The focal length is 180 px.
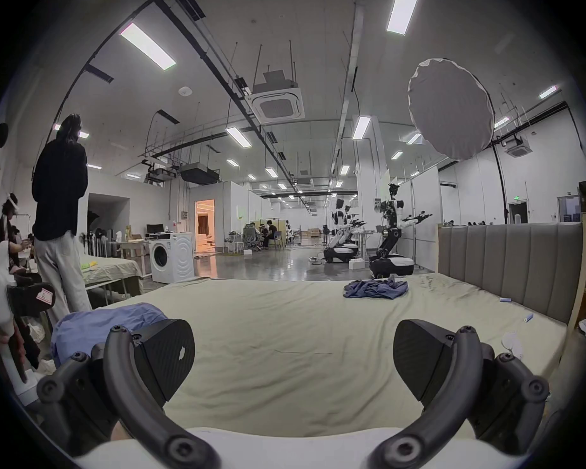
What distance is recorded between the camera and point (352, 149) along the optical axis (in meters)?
6.845

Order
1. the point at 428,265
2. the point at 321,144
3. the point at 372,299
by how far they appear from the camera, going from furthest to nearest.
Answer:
the point at 321,144
the point at 428,265
the point at 372,299

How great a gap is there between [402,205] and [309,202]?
19.985 feet

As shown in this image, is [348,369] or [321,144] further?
[321,144]

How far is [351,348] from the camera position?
43.6 centimetres

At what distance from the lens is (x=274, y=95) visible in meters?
2.709

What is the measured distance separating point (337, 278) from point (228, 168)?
7512mm

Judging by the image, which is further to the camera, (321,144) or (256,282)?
(321,144)

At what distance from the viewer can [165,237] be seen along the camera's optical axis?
2.456 metres

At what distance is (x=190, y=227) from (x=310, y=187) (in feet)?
19.934

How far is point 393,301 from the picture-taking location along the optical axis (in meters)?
0.733

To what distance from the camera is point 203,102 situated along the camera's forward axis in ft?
15.013

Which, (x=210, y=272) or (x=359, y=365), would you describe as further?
(x=210, y=272)

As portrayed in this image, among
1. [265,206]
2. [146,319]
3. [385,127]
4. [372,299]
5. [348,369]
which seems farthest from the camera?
[265,206]

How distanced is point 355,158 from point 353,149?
44.1 centimetres

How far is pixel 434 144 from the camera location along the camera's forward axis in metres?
1.145

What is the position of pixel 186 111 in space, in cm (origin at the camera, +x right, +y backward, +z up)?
(-385.0, -479.9, 447.6)

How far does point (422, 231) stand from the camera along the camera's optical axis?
2860 millimetres

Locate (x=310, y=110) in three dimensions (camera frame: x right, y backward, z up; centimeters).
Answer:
(63.0, -566.9, 459.9)

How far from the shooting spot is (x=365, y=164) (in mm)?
6141

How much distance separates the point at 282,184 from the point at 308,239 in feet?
9.992

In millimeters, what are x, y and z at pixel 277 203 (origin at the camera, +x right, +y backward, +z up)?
(-740, -8511, 1459)

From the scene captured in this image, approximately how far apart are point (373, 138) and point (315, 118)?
2359 mm
